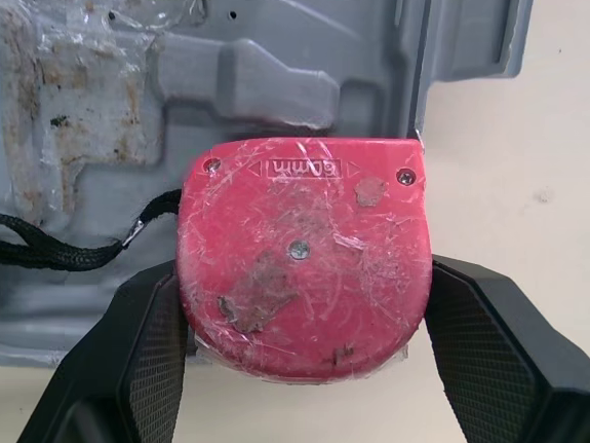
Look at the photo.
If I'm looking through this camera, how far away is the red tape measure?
~8.6 centimeters.

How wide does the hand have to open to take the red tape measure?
~5.6 centimeters.

